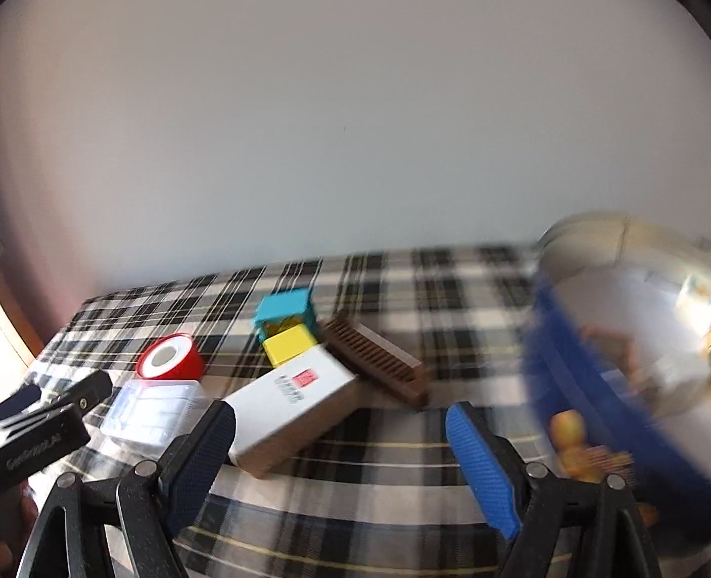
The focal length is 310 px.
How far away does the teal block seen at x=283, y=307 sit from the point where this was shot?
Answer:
8.4 inches
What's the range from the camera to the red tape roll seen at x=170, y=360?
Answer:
7.9 inches
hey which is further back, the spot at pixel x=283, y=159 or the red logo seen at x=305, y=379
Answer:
the spot at pixel x=283, y=159
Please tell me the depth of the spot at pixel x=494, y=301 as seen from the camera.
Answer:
9.2 inches
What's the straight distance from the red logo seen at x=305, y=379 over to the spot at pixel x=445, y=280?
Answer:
6.6 inches
